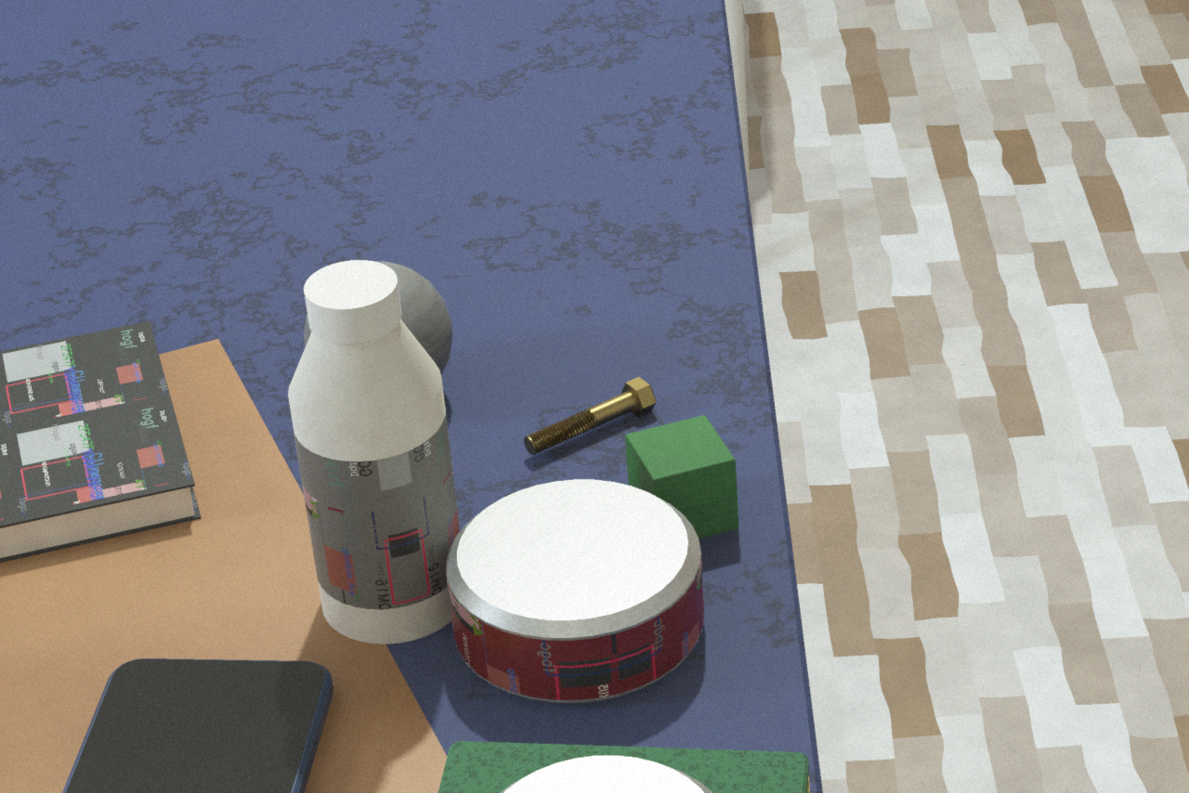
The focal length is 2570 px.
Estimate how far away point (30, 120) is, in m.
1.22
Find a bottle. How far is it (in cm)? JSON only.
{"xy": [372, 459], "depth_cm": 82.9}
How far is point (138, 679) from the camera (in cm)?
85.2
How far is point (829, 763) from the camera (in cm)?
197.4
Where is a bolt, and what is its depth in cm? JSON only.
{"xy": [594, 416], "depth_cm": 96.2}
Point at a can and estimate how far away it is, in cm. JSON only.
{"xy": [576, 591], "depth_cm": 83.2}
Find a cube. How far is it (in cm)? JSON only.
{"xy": [686, 472], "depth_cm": 89.2}
